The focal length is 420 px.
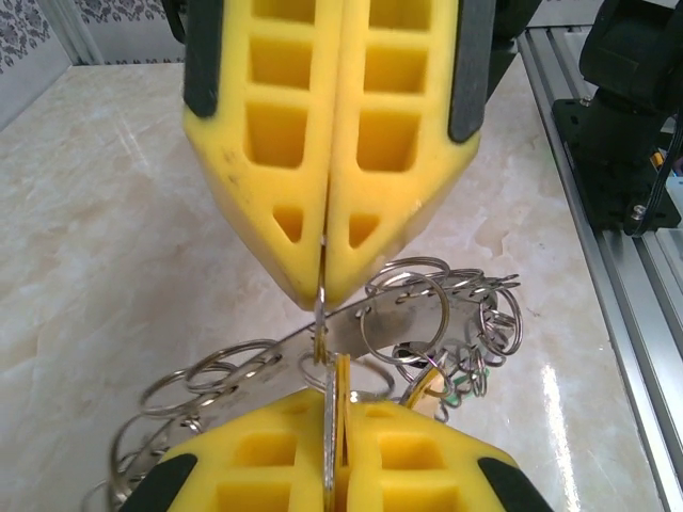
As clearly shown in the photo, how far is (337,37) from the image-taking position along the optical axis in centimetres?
6.9

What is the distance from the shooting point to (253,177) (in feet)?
0.227

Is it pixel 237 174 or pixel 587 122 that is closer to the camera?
pixel 237 174

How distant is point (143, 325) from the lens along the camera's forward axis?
0.343 metres

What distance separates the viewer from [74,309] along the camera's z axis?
0.361 metres

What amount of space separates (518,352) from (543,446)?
0.210 ft

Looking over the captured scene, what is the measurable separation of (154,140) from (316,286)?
20.68 inches

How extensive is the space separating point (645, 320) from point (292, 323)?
26.2 centimetres

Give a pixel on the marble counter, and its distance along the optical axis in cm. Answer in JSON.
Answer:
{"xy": [97, 236], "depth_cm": 41.8}

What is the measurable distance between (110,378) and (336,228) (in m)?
0.313

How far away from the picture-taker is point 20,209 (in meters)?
0.458

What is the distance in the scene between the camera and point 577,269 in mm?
338

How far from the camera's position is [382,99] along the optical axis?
2.75 inches

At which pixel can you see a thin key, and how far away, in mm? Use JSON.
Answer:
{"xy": [329, 428], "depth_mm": 70}

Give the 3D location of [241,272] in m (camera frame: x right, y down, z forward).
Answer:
(-0.082, 0.011, 0.370)

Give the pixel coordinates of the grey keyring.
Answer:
(368, 318)

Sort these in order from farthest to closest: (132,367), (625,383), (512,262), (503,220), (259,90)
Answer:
1. (503,220)
2. (512,262)
3. (132,367)
4. (625,383)
5. (259,90)

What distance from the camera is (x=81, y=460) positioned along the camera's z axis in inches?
10.97

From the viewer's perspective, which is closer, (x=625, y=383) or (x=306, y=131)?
(x=306, y=131)

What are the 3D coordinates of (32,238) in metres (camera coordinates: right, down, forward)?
(-0.309, -0.022, 0.425)
